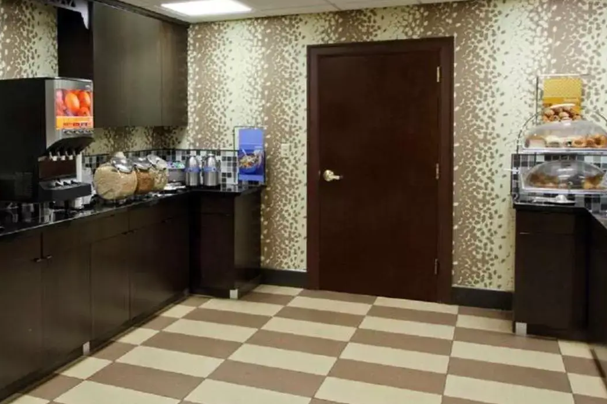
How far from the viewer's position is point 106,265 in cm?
450

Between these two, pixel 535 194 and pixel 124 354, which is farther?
pixel 535 194

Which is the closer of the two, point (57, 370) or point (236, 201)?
point (57, 370)

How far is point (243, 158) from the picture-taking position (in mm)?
6393

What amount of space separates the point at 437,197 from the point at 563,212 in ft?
4.01

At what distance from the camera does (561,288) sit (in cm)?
515

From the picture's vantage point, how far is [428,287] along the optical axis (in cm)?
619

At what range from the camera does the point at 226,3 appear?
18.4 ft

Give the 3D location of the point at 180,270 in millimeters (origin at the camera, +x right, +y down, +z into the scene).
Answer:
(-1054, 585, 5757)

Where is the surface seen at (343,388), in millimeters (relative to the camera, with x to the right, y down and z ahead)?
(205, 1063, 4017)

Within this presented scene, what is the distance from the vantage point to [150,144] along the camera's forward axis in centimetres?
637

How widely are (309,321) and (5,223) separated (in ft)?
8.29

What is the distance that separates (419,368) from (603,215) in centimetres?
157

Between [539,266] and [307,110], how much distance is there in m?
2.35

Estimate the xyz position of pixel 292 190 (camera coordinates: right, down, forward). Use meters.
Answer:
(-0.13, -0.11, 6.46)

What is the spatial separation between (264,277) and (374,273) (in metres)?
1.03

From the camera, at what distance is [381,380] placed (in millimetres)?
4192

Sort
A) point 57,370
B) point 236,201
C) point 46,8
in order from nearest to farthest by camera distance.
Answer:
point 57,370, point 46,8, point 236,201

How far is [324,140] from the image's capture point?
6334mm

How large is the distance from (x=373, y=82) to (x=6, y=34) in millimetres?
3115

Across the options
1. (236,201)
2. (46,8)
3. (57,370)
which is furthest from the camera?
(236,201)

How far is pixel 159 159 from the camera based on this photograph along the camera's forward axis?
583cm
